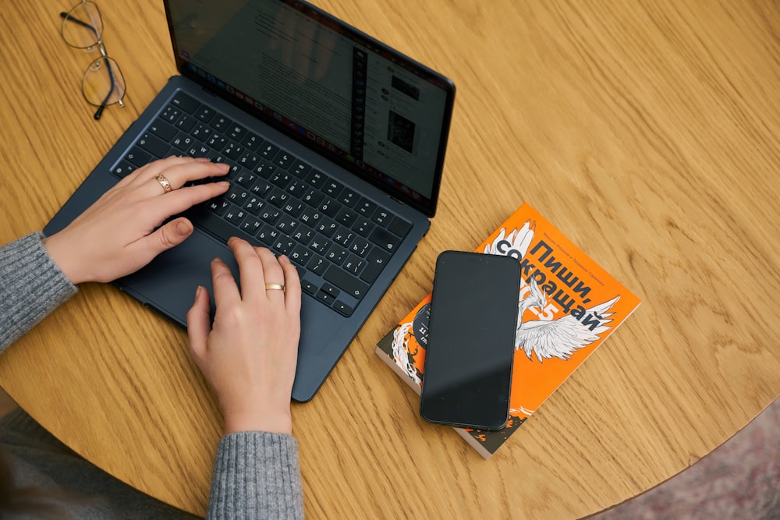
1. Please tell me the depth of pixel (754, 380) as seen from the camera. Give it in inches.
roughly 36.1 in
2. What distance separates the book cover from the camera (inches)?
roughly 36.0 in
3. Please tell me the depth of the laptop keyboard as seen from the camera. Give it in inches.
roughly 37.1 in
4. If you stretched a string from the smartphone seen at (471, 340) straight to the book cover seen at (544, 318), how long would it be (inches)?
roughly 2.8 in
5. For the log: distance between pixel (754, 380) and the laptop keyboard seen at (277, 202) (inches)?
roughly 17.6 in
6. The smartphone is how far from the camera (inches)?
roughly 35.1 in
